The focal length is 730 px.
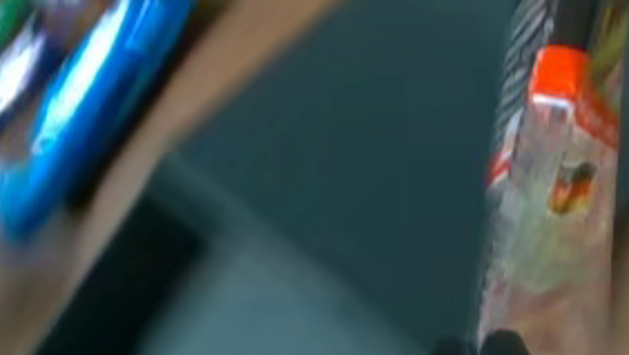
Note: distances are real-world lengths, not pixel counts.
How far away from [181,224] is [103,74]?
0.10 metres

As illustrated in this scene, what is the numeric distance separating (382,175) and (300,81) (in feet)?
0.23

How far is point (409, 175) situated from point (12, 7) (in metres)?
0.31

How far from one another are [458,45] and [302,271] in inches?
5.89

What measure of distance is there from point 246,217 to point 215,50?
0.16m

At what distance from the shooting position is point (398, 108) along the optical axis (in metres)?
0.37

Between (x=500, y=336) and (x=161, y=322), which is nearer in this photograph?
(x=500, y=336)

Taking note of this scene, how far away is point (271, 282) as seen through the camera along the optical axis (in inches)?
17.10

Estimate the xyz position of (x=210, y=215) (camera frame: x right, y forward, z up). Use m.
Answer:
(-0.047, 0.365, -0.017)

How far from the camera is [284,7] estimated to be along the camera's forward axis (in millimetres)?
454

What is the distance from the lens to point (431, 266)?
331 mm

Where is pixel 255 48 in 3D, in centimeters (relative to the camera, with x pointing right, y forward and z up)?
(-3.4, 46.0, 8.0)

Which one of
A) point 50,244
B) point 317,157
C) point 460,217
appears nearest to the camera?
point 460,217

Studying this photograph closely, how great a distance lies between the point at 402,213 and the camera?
0.34 metres

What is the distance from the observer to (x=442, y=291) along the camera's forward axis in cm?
32.4

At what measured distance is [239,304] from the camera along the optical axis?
1.448 feet

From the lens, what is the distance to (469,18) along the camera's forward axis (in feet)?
1.30

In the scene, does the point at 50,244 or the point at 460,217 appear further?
the point at 50,244

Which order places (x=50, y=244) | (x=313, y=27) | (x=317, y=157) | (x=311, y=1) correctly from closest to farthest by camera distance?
(x=317, y=157) < (x=313, y=27) < (x=311, y=1) < (x=50, y=244)

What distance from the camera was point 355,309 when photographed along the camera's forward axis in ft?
1.07

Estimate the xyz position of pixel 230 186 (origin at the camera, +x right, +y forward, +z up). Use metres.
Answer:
(-0.037, 0.362, -0.004)

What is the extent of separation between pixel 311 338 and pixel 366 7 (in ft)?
0.61

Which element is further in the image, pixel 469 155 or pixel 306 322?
pixel 306 322
